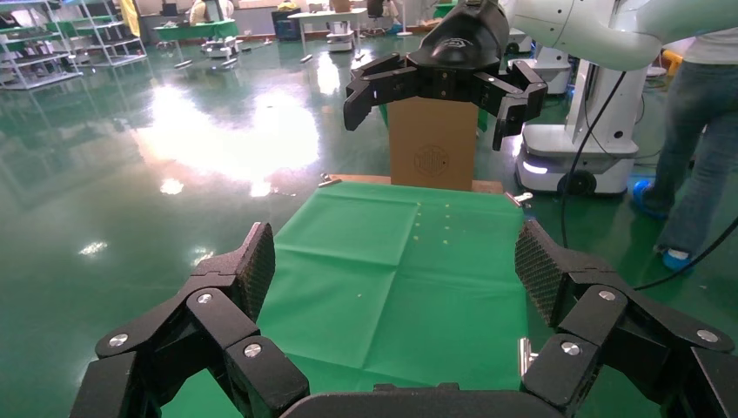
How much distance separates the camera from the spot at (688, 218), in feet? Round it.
5
